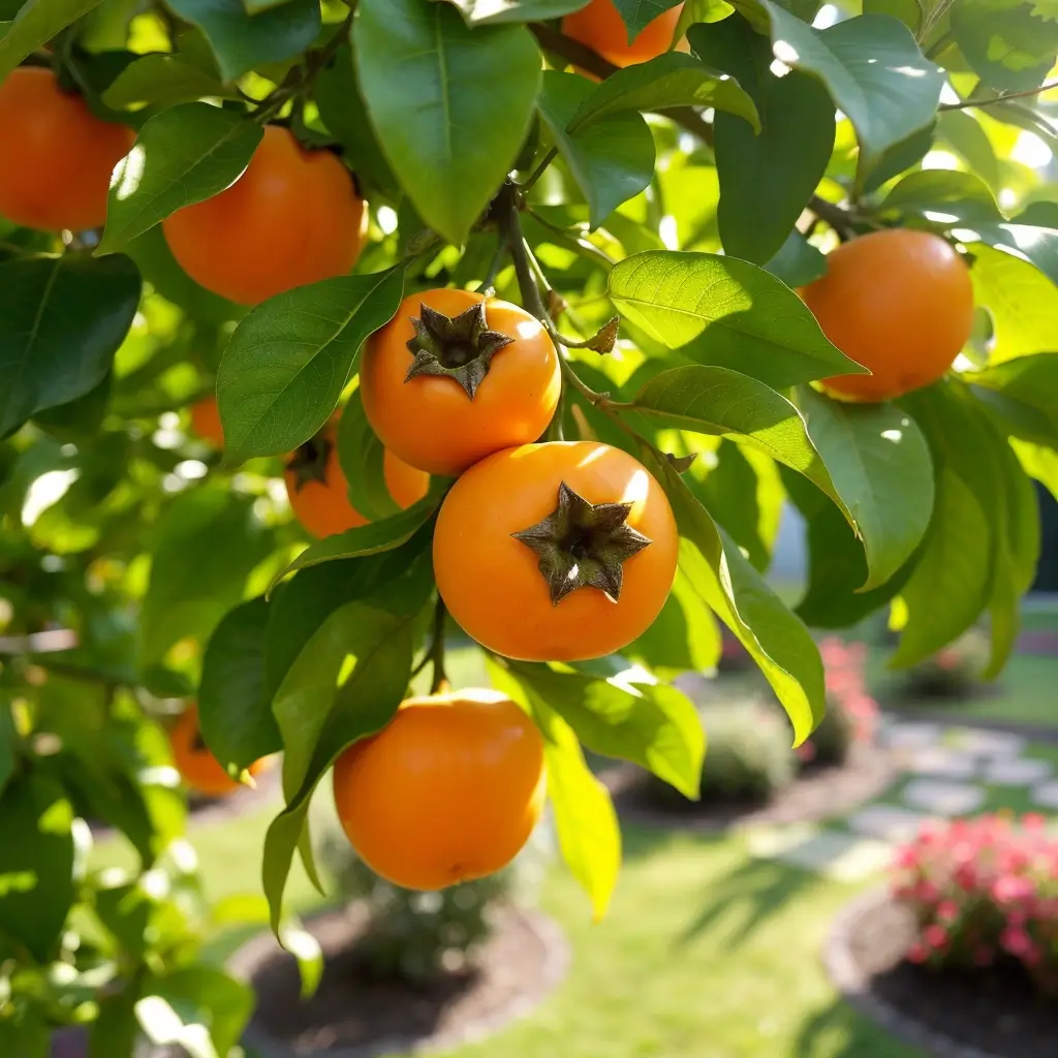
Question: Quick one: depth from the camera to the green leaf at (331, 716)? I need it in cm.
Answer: 53.4cm

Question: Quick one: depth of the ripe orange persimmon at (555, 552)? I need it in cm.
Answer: 49.4cm

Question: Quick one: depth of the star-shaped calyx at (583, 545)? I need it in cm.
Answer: 49.6cm

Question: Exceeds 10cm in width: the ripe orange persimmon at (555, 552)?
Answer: no

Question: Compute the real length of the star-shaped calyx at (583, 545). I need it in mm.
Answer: 40mm

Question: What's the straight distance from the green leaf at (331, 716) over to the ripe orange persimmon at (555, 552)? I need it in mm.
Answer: 98mm

